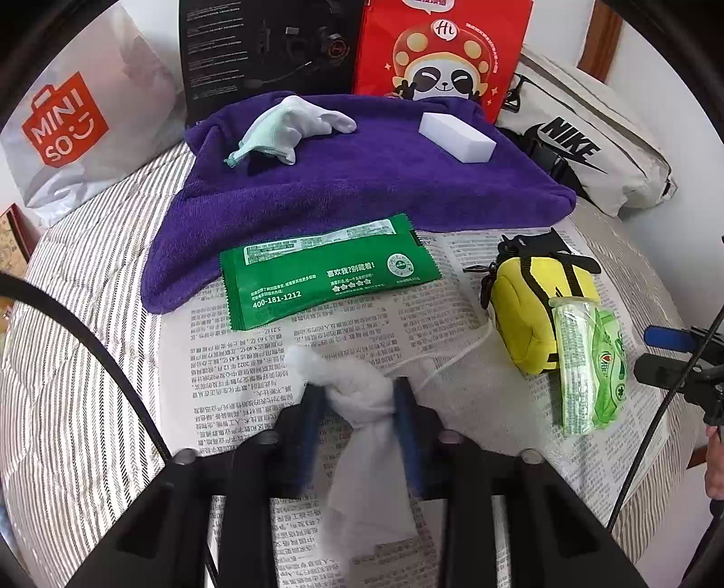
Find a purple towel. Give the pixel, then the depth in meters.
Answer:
[353, 180], 0.155 meters

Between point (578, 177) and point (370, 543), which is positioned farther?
point (578, 177)

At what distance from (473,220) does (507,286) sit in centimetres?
7.3

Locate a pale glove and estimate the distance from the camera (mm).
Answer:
(289, 126), 201 mm

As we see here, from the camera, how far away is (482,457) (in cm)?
6.7

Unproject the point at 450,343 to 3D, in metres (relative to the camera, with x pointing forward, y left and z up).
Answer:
(0.145, -0.051, -0.016)

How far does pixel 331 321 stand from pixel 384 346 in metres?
0.030

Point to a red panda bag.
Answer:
(439, 54)

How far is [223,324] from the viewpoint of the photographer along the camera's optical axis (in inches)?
5.40

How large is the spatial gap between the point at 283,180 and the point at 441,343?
16.9cm

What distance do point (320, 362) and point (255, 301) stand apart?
5.1cm

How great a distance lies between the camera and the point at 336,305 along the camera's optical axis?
0.150 metres

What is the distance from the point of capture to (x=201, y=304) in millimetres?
141

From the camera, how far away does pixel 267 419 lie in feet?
0.379

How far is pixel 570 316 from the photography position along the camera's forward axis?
11.8 centimetres

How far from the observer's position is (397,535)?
9.2cm

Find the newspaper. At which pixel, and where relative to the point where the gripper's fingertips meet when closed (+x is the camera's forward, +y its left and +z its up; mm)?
(254, 375), offset (-5, 50, 5)

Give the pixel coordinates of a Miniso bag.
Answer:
(73, 113)

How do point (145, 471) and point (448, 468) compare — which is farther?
point (145, 471)

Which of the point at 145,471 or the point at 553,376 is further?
the point at 553,376

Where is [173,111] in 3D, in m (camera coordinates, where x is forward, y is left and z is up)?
(0.210, 0.220, 0.243)

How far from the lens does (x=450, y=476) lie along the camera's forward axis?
0.207 ft

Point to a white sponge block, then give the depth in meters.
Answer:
(457, 135), 0.240 meters
